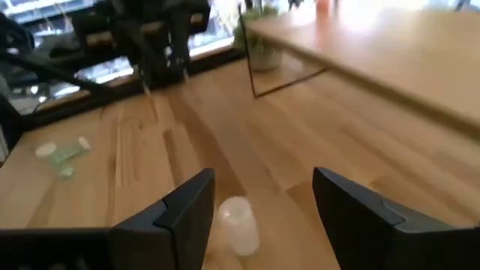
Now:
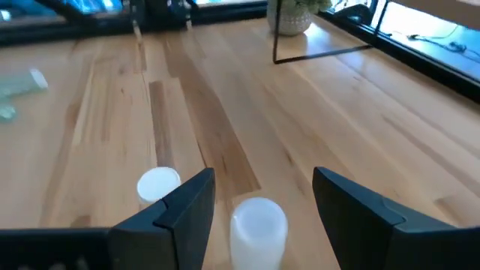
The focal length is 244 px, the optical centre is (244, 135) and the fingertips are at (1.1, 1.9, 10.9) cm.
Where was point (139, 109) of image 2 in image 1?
[158, 153]
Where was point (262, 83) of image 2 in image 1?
[247, 118]
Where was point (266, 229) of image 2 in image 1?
[238, 214]
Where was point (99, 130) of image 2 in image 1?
[132, 174]
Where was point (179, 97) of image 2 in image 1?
[186, 140]
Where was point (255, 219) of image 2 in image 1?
[233, 210]
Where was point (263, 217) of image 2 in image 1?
[237, 208]
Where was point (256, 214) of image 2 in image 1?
[234, 207]
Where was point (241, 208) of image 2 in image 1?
[225, 205]
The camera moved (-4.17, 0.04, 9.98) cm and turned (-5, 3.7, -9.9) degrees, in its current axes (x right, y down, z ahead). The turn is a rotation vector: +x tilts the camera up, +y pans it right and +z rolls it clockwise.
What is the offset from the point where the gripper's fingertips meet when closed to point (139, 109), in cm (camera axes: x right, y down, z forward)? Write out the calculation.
Match in image 1: (158, 153)
Lens distortion: small
With the camera's turn undone = (158, 153) rotated by (5, -3.7, 9.9) degrees = (140, 115)
Shift in y = 115 − 109 = 6 px, too small to triangulate
Depth ≈ 30.8 cm
Right of the camera ≈ -13.4 cm
Down from the camera ≈ -3.2 cm
Offset = (right, down, depth) − fingertips = (-13.4, -3.2, 30.8) − (1.1, 1.9, 10.9) = (-14.5, -5.1, 19.9) cm
Between the fingers? no
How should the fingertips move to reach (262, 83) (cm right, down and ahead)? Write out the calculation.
Match in image 1: (247, 118)
Lens distortion: small
With the camera's turn undone = (247, 118) rotated by (5, -3.7, 9.9) degrees = (236, 96)
Shift in x = 236 − 262 = -26 px
Pixels from centre = 236 − 244 = -8 px
Depth = (focal length × move right − pixels from centre × move ahead) ÷ shift = (244 × (-4.17) − (-8) × 9.98) ÷ (-26) = (-1017.48 − (-79.84)) ÷ (-26) = -937.64 ÷ (-26) = 36.1 cm
Right of the camera = (x − centre x) × depth ÷ focal length = (262 − 244) × 36.1 ÷ 244 = 2.7 cm
Down from the camera = (y − centre y) × depth ÷ focal length = (83 − 135) × 36.1 ÷ 244 = -7.7 cm
Offset = (right, down, depth) − fingertips = (2.7, -7.7, 36.1) − (1.1, 1.9, 10.9) = (1.6, -9.6, 25.2) cm
Between the fingers? no
